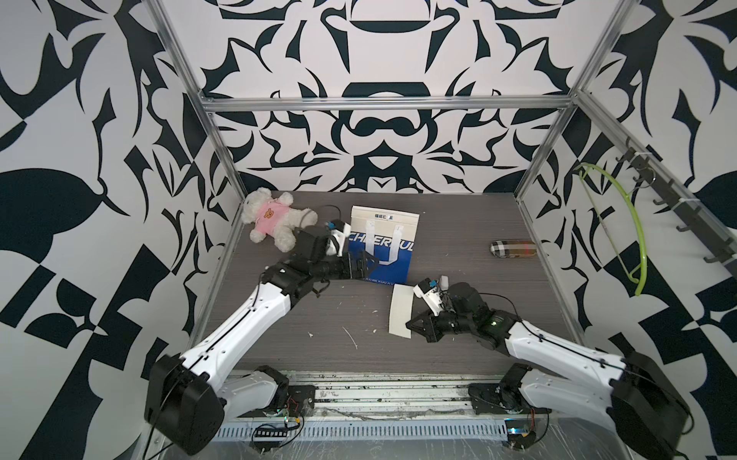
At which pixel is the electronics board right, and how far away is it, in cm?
(517, 429), 71.5 cm
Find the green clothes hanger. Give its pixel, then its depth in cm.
(631, 275), 71.1 cm
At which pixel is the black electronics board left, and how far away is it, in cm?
(263, 432), 73.6 cm
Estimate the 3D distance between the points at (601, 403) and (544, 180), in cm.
82.6
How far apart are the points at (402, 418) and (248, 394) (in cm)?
39.7
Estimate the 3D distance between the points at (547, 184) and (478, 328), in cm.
73.0
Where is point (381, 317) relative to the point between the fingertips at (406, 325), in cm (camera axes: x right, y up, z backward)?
-6.3, -1.5, -11.6
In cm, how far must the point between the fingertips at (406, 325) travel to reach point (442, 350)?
14.8
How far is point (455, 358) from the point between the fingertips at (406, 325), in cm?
18.2
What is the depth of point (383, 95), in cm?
94.2
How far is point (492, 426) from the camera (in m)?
0.72
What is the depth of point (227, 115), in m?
0.99
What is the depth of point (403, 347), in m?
0.84
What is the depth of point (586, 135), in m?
0.89
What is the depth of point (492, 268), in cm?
102.5
